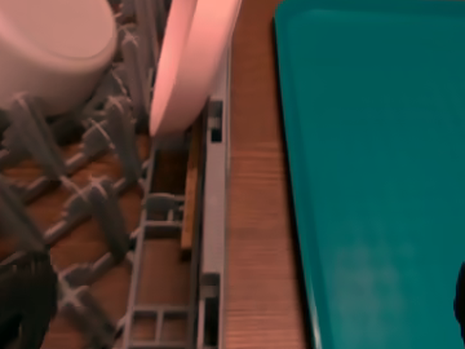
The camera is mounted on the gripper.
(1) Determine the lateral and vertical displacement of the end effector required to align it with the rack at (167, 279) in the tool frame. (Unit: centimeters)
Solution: About 5.6 cm to the left and 12.8 cm down.
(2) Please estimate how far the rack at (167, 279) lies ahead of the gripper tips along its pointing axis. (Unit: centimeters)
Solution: Roughly 12.1 cm.
